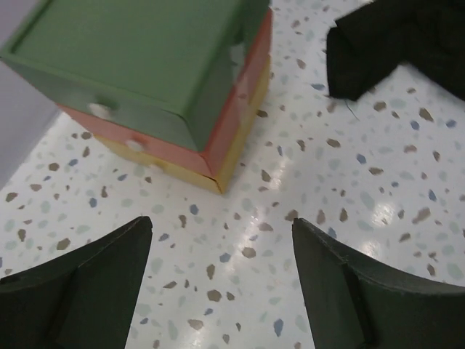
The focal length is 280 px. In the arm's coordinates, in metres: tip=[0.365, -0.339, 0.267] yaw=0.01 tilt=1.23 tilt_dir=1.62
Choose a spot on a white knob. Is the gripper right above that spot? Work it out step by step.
White knob: pixel (102, 112)
Going straight down, the gripper lands at: (251, 264)
Error right in the image ≈ -0.122 m
Error up in the image ≈ 0.119 m
Image right, in the arm's axes = (cos(yaw), sin(yaw)) = (cos(0.01), sin(0.01)) = (1.000, 0.010)
Image up, in the arm's axes = (-sin(yaw), cos(yaw)) = (-0.010, 1.000)
Move = error right × image right + error up × image up = -0.122 × (1.000, 0.010) + 0.119 × (-0.010, 1.000) = (-0.123, 0.118) m
Goal = tip + move = (0.365, -0.339) + (-0.123, 0.118) = (0.242, -0.221) m
Distance to move = √((-0.123)² + 0.118²) = 0.170 m
Lined up (within 0.02 m)? 0.170 ≥ 0.02, so no
